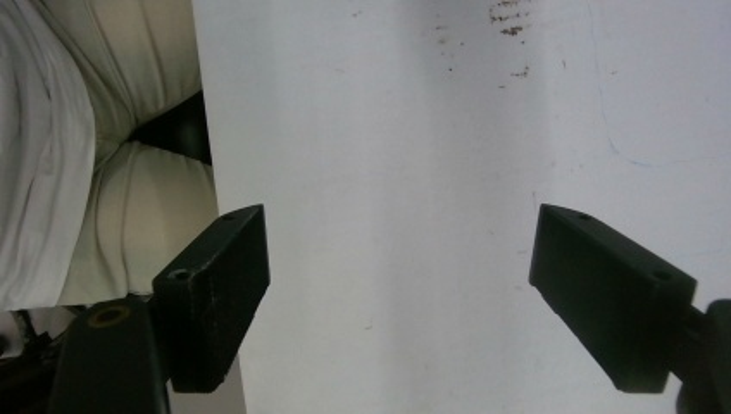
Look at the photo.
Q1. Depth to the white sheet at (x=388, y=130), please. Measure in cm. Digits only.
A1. 28.1

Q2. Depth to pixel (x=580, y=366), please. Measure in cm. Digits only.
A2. 28.2

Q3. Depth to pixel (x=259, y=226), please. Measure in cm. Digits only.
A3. 9.8

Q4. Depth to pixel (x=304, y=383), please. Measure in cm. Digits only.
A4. 27.7

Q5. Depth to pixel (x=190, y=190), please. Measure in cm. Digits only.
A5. 41.0

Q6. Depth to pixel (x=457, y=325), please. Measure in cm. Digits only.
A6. 28.0

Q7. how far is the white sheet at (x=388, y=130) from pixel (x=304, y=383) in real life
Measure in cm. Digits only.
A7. 19.9

